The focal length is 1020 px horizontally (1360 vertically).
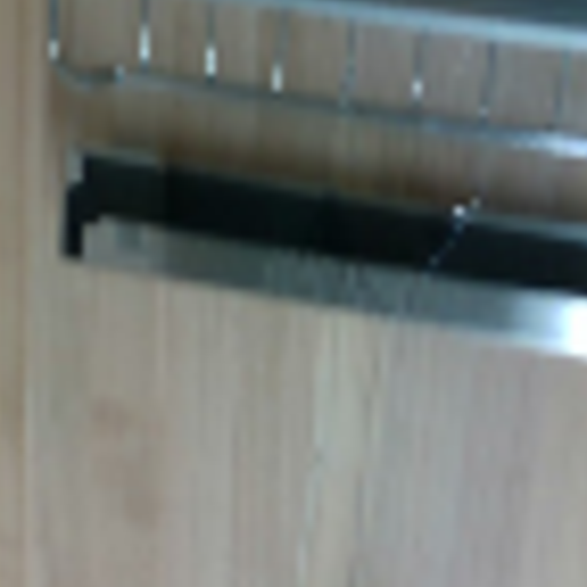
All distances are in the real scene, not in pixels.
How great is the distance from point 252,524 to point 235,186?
12.0 centimetres

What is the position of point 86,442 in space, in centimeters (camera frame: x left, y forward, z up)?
(9.1, 44.4, -4.9)

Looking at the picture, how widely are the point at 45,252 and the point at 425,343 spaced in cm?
16.0

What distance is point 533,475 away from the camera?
0.44 metres

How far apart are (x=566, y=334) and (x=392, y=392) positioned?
72mm

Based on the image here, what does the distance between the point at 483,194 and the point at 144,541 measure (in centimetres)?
18.8

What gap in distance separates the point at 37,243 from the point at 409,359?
0.16m

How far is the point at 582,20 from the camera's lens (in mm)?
318

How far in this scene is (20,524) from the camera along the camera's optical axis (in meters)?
0.46

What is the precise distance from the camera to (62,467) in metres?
0.45

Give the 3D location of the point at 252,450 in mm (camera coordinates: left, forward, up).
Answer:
(18, 441, -51)

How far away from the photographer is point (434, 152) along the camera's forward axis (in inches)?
15.73

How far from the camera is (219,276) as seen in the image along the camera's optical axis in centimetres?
41.0

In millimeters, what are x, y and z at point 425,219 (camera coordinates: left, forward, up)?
(-52, 403, 22)

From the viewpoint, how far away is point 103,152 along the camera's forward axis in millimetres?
402

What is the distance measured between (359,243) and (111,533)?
0.15 meters

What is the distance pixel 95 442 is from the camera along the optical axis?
0.44 meters

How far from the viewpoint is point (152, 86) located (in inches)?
15.31
